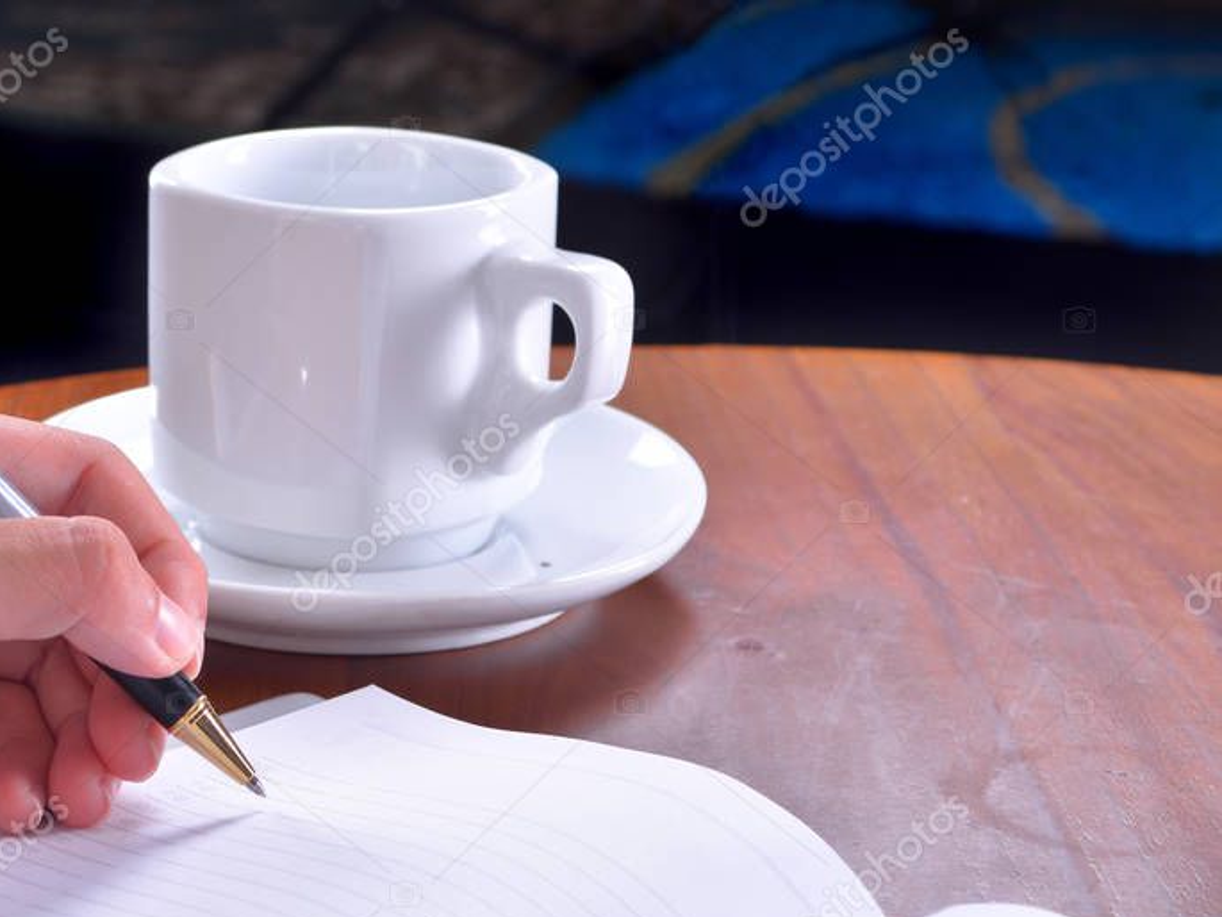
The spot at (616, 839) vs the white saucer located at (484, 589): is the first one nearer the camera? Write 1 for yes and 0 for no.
1

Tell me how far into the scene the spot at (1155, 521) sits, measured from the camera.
54.2 cm.

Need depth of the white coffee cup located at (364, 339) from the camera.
49.0 cm.

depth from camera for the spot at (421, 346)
49.3 cm.

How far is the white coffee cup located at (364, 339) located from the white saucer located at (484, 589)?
4.8 cm.

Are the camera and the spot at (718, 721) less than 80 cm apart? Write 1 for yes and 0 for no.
1

